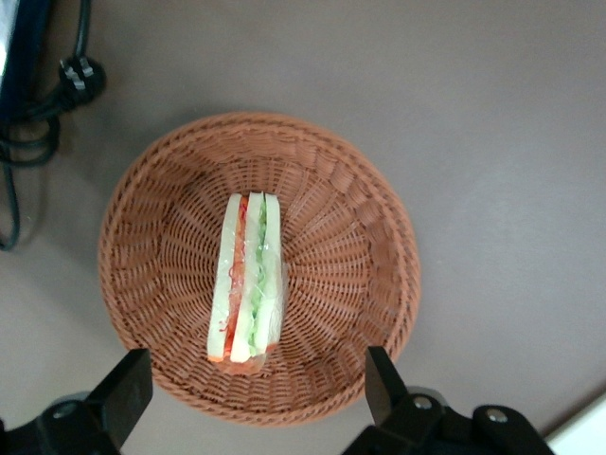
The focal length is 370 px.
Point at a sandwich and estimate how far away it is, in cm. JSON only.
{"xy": [247, 315], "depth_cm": 27.1}
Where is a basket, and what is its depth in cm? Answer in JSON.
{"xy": [347, 237], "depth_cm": 35.3}
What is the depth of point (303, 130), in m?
0.296
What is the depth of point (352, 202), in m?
0.340
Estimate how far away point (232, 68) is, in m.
0.345
